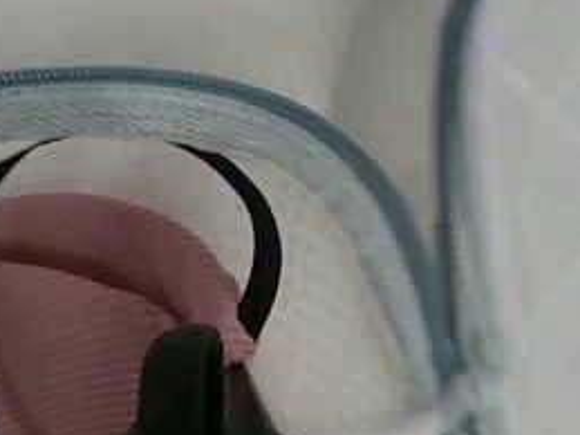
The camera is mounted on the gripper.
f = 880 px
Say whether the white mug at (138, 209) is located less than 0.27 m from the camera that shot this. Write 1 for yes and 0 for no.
white mug not visible
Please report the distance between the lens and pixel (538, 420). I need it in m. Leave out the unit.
0.236
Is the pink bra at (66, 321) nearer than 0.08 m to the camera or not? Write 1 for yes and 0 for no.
0
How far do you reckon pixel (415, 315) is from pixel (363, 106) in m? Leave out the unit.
0.053
